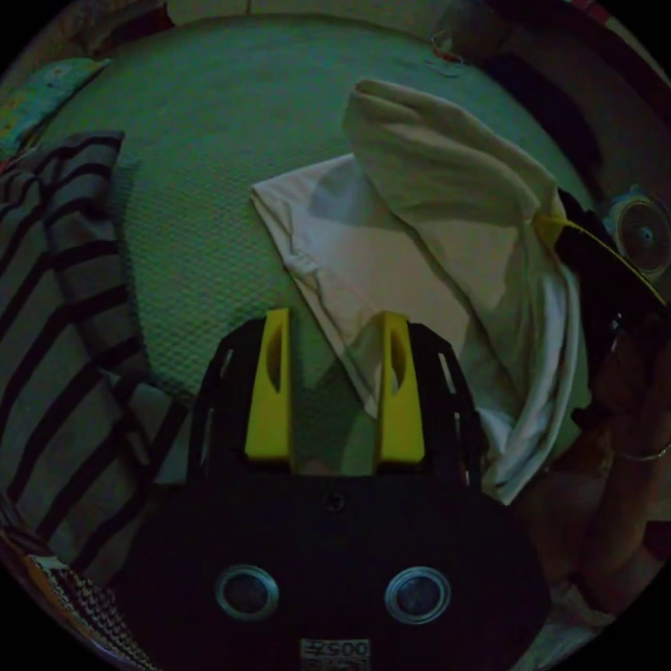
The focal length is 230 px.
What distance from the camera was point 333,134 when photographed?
28.1cm

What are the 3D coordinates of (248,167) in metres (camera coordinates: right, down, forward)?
(-0.114, -0.216, 0.238)

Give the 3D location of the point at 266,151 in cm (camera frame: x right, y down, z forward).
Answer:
(-9.7, -25.3, 24.9)

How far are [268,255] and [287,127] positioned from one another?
0.245 m

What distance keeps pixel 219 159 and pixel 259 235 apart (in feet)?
0.439

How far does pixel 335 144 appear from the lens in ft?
0.911

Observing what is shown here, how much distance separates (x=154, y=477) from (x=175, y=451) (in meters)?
0.039

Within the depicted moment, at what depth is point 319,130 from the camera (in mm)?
279

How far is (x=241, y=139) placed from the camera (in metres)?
0.235

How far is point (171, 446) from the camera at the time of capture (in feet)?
0.588

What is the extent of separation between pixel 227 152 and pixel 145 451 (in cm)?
36.0

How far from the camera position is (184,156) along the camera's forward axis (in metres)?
0.201

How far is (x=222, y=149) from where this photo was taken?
222 millimetres

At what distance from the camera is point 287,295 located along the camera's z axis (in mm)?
229

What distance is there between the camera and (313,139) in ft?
0.897

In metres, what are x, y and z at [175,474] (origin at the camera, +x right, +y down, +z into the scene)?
(-0.162, 0.142, 0.176)
